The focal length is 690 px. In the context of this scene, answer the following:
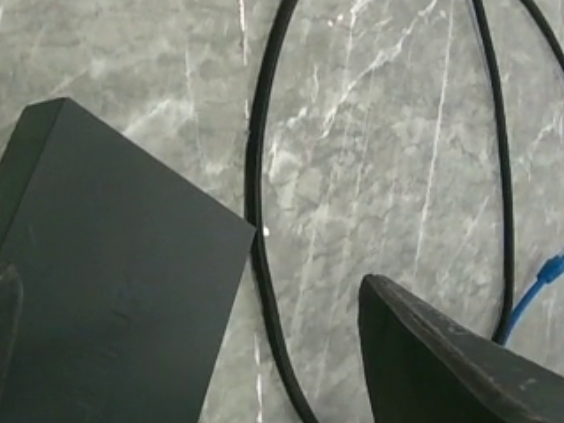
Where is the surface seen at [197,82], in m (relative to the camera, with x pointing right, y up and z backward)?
(-0.036, 0.055, -0.290)

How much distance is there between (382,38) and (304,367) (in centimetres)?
19.3

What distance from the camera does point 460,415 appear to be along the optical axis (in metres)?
0.090

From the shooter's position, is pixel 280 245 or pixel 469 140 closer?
pixel 280 245

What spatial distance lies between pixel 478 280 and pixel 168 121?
29.6cm

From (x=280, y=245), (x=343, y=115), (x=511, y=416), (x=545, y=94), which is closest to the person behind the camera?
(x=511, y=416)

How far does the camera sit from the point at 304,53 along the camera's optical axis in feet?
1.143

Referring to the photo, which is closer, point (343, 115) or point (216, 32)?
point (216, 32)

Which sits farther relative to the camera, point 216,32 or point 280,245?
point 280,245

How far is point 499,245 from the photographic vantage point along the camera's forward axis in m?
0.525

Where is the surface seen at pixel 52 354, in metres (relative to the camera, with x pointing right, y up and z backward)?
(-0.070, -0.043, -0.204)

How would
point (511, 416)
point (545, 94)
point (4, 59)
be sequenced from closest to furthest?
point (511, 416) → point (4, 59) → point (545, 94)

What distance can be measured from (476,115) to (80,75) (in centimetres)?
33.1

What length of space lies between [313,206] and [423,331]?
242 mm

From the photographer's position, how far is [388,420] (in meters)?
0.125

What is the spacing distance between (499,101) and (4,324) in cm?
45.5

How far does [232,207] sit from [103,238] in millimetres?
93

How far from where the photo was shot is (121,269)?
22.6 centimetres

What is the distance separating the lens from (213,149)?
0.971 feet

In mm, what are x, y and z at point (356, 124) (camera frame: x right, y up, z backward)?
(40, 47, -382)

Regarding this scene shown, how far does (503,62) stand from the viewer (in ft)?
1.774

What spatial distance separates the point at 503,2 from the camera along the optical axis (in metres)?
0.546

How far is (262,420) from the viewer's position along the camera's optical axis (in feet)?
1.041
